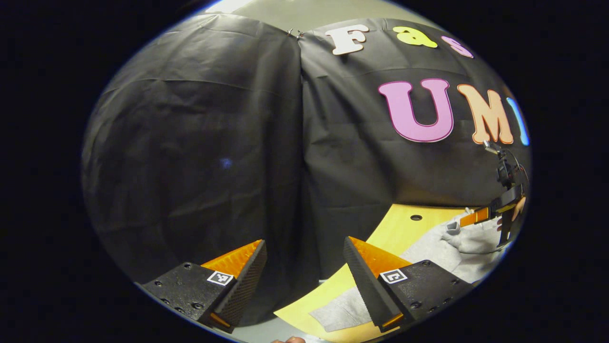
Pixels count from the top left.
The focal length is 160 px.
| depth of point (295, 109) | 61 cm |
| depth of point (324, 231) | 73 cm |
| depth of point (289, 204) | 59 cm |
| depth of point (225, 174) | 36 cm |
